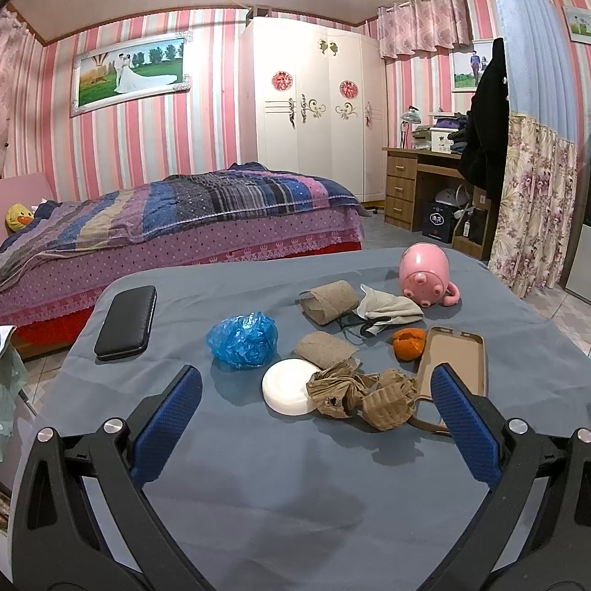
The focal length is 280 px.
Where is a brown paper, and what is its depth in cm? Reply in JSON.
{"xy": [326, 302], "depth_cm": 34.3}
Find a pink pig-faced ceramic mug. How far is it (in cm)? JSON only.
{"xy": [424, 263], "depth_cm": 36.5}
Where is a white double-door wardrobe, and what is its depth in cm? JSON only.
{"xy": [310, 82], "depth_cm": 223.0}
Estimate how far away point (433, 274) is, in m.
0.357
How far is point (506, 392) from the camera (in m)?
0.232
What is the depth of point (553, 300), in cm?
127.4
